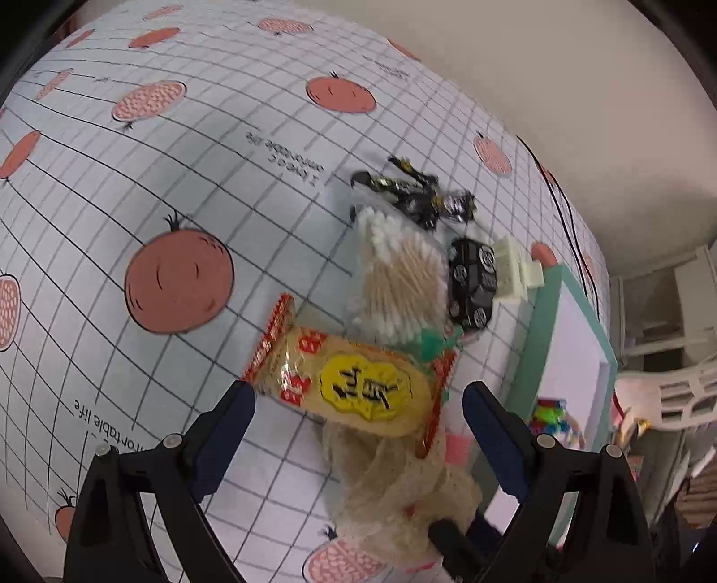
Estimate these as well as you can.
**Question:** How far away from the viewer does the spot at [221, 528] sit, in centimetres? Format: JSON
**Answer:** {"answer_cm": 10.9}

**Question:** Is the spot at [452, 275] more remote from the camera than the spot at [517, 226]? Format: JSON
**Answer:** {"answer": false}

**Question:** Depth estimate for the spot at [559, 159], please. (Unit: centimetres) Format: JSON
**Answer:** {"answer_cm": 33.7}

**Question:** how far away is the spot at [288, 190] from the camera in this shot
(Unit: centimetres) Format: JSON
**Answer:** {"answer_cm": 16.3}

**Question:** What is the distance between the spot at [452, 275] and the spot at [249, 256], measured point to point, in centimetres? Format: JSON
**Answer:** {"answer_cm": 14.0}

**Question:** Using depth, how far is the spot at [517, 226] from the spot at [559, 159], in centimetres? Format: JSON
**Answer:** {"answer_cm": 27.0}

